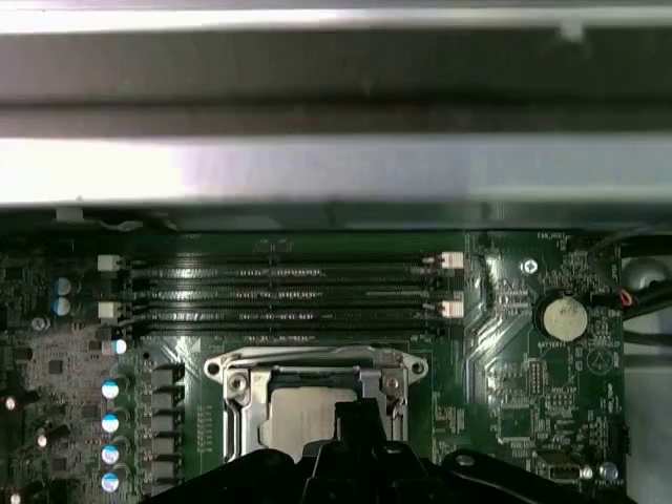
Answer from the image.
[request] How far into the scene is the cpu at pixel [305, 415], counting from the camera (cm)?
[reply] From where the picture was taken, the cpu at pixel [305, 415] is about 18.3 centimetres away.
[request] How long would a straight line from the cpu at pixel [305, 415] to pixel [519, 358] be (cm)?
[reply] Going straight from the cpu at pixel [305, 415] to pixel [519, 358] covers 10.1 centimetres.
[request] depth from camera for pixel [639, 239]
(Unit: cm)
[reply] The camera depth at pixel [639, 239] is 20.6 centimetres.
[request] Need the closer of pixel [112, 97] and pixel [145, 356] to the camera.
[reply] In the depth comparison of pixel [112, 97] and pixel [145, 356], the closer one is pixel [112, 97].
